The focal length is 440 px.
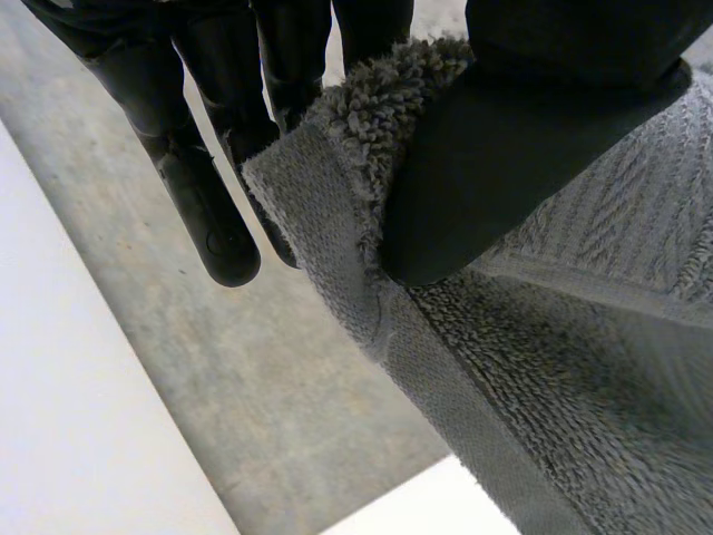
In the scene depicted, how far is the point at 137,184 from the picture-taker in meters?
0.674

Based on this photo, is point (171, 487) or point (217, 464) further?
point (217, 464)

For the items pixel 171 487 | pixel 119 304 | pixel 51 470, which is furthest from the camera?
pixel 119 304

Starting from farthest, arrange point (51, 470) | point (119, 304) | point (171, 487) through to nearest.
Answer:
1. point (119, 304)
2. point (171, 487)
3. point (51, 470)

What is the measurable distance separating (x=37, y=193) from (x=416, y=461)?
0.714 meters

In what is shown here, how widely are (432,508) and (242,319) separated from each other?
39.0 cm

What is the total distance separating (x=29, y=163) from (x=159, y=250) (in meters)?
0.236

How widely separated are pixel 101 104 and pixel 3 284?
0.334m

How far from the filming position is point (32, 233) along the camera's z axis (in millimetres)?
581

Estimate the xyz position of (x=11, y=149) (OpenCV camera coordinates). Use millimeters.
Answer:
(-511, -179, 640)

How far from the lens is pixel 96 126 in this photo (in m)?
0.669

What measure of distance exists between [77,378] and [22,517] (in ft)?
0.583

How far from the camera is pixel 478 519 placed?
0.526 m

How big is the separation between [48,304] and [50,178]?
0.244 metres

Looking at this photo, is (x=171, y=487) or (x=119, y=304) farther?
(x=119, y=304)

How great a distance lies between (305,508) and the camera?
0.693 meters

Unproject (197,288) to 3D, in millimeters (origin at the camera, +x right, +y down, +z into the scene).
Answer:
(-250, 26, 682)

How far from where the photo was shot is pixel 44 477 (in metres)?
0.394

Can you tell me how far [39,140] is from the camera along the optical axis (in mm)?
663

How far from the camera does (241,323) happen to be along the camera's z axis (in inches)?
27.05

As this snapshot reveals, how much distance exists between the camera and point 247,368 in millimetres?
688

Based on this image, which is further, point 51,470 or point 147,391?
point 147,391

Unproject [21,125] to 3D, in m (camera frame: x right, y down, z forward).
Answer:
(-0.512, -0.222, 0.661)
